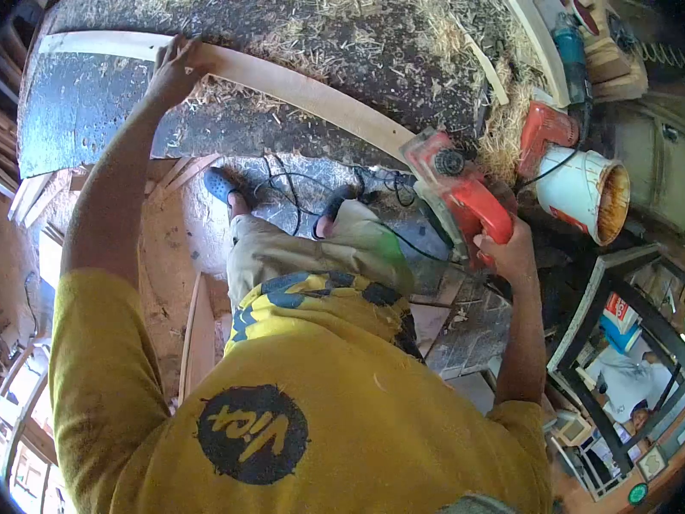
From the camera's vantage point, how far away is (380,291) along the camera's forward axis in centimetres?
50.1

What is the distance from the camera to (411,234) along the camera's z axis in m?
1.27

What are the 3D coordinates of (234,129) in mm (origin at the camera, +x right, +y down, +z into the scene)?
(-183, -219, 386)

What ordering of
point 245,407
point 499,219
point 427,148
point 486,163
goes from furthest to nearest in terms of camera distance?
point 486,163 > point 427,148 > point 499,219 > point 245,407

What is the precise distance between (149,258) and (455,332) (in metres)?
2.09

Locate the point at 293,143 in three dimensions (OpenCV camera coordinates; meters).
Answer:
(-0.082, -0.192, 0.411)

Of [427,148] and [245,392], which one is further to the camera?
[427,148]

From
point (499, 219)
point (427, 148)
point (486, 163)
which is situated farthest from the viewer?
point (486, 163)

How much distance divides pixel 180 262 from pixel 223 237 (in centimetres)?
33.2

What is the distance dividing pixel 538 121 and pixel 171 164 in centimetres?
137.8

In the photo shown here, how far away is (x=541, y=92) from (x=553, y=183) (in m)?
0.21

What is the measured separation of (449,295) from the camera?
156.8cm

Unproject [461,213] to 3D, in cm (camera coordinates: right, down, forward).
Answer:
(17.0, -6.2, 34.6)

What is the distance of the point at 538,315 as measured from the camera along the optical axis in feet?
1.00

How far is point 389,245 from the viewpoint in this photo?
60.7cm

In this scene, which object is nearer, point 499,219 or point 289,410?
point 289,410

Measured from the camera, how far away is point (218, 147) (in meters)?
0.40

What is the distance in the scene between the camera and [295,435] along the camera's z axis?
0.14 meters

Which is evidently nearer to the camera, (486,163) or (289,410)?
(289,410)

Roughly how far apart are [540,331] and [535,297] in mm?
58

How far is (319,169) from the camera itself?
112.4cm

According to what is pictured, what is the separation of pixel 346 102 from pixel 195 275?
50.20 inches

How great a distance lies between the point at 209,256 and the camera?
1245mm
